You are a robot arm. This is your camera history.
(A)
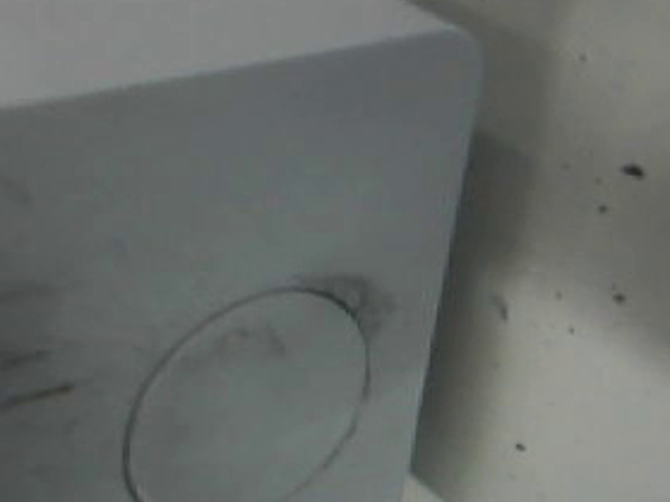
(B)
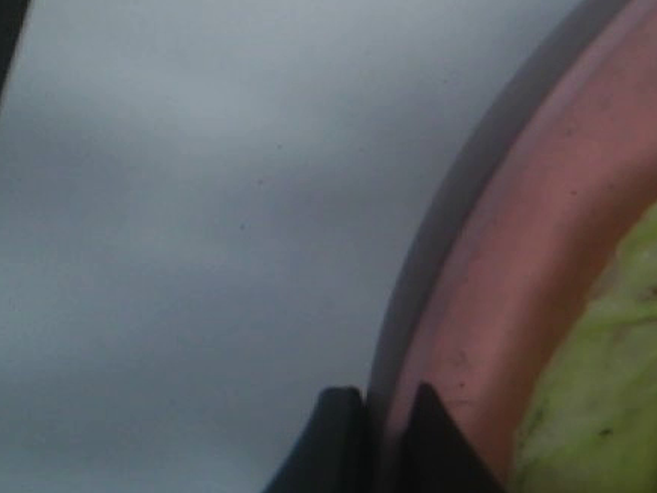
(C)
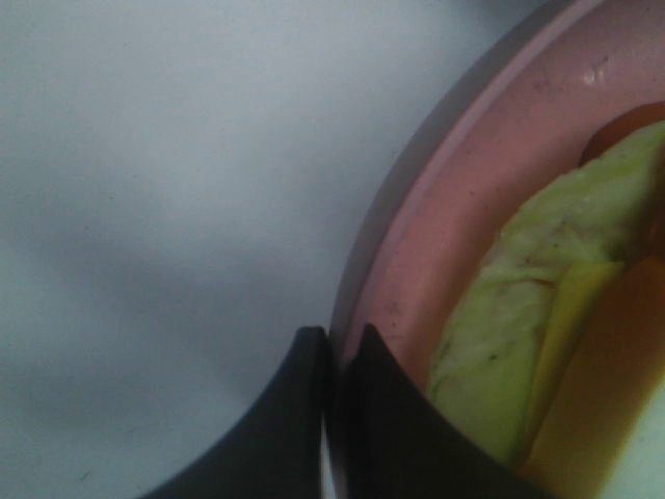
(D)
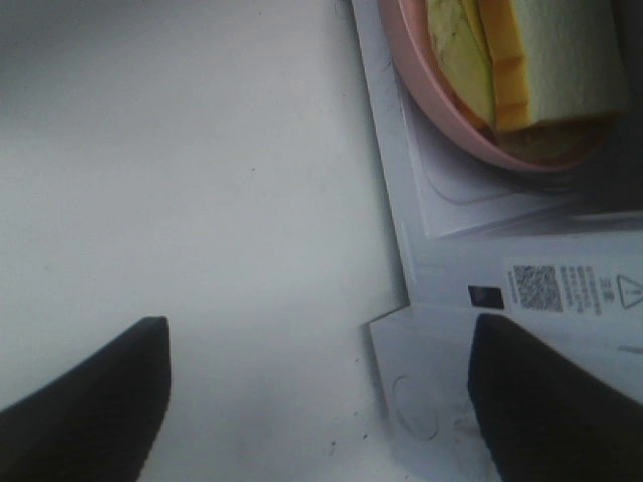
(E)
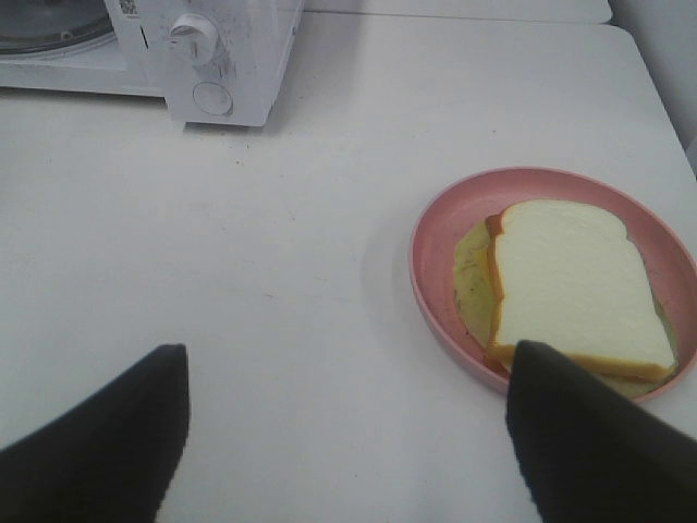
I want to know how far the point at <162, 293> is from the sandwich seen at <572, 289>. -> roughly 29.7 cm
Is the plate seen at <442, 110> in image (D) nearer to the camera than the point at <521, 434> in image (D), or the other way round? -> the point at <521, 434> in image (D)
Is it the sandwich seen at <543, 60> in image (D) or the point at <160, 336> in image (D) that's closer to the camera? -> the point at <160, 336> in image (D)
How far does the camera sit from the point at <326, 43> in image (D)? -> roughly 32.7 cm
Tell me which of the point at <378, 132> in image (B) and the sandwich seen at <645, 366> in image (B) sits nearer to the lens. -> the sandwich seen at <645, 366> in image (B)
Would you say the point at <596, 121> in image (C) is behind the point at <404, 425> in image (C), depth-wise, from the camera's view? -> yep
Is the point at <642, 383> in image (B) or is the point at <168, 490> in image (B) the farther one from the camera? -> the point at <168, 490> in image (B)
